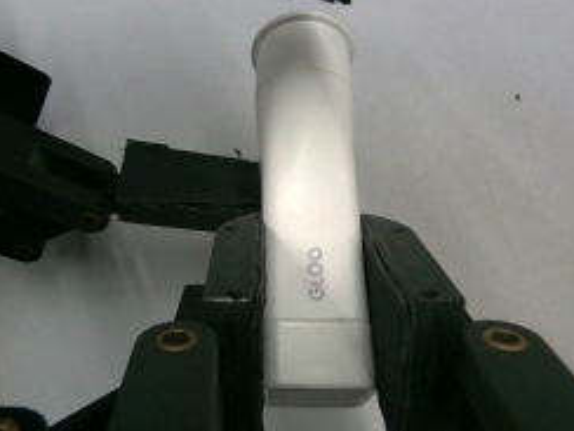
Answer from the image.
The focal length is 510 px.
Which is farther from the spot the photo was taken from, the spot at [542, 304] or the white tube at [309, 213]?
The spot at [542, 304]
How far from the camera would you say the spot at [19, 45] is?
218 mm
Of the spot at [372, 158] and the spot at [349, 394], which is a longer way from the camera?
The spot at [372, 158]
Please report the distance between the lens and the spot at [217, 31].
214 mm
Distance of the spot at [546, 128] from the lens?
180 mm
I'm checking: the spot at [466, 71] further than 300 mm from the camera?
No
What is the distance between the spot at [217, 31] and the white tube at [309, 213], measured point to point?
155 mm
